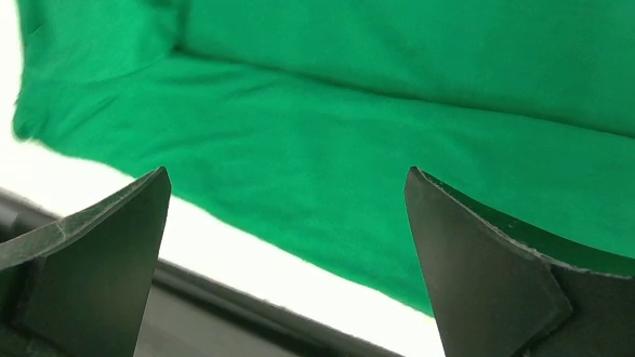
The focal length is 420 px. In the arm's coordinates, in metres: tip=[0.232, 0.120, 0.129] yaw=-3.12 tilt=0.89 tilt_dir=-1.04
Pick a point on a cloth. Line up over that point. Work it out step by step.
Cloth: pixel (285, 34)
Spot straight below the gripper: (388, 136)
Error right in the image ≈ -0.070 m
Error up in the image ≈ 0.062 m
Image right, in the arm's axes = (cos(yaw), sin(yaw)) = (cos(-3.12), sin(-3.12)) = (-1.000, -0.022)
Image up, in the arm's axes = (-sin(yaw), cos(yaw)) = (0.022, -1.000)
Move = error right * image right + error up * image up = -0.070 * (-1.000, -0.022) + 0.062 * (0.022, -1.000) = (0.071, -0.060) m
Goal = tip + move = (0.232, 0.120) + (0.071, -0.060) = (0.303, 0.060) m
Distance to move = sqrt(0.071^2 + (-0.060)^2) = 0.093 m
Lined up before the move (within 0.02 m)? 0.093 >= 0.02, so no
